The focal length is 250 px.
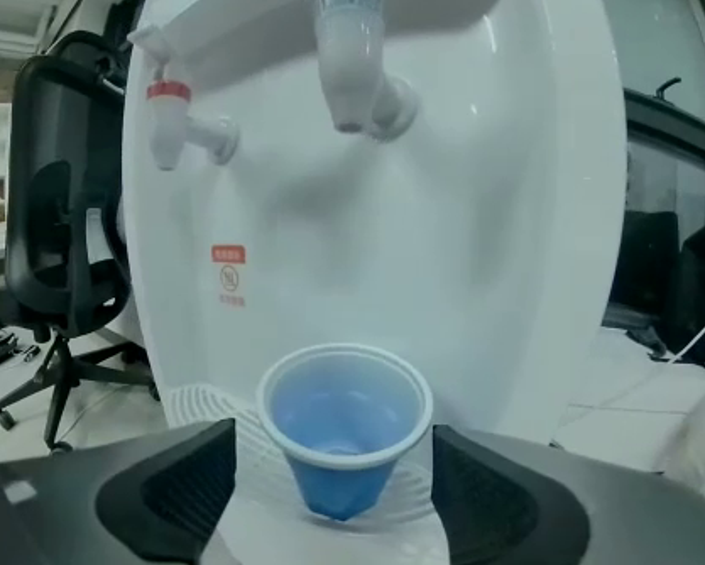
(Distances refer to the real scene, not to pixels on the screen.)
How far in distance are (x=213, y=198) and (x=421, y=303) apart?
146 mm

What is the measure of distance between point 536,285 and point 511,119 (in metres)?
0.069

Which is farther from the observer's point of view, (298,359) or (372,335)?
(372,335)

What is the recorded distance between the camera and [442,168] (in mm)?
104

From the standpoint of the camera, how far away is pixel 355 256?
0.419 ft

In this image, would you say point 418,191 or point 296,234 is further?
point 296,234

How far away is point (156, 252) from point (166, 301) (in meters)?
0.040

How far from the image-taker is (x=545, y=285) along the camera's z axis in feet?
0.306

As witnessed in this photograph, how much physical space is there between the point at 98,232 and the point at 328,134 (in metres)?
0.784

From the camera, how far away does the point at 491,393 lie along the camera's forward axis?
112 mm

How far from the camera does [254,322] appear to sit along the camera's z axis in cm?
16.2

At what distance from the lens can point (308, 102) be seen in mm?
117

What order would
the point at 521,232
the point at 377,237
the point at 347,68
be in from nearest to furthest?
the point at 347,68 → the point at 521,232 → the point at 377,237

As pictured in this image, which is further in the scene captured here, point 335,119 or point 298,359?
point 298,359

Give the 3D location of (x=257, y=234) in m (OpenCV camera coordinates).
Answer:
(-0.057, -0.030, 0.147)

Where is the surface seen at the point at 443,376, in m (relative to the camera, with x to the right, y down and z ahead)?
(0.047, 0.047, 0.121)

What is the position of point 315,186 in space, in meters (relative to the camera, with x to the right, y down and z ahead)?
(-0.019, -0.050, 0.128)

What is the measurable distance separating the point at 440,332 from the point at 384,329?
28 millimetres

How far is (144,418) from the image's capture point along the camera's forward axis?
1.970 feet

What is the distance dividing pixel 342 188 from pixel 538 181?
0.283ft

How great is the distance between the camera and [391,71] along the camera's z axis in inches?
3.99

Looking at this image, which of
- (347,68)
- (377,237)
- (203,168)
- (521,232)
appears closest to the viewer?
(347,68)

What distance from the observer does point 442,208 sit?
108 mm
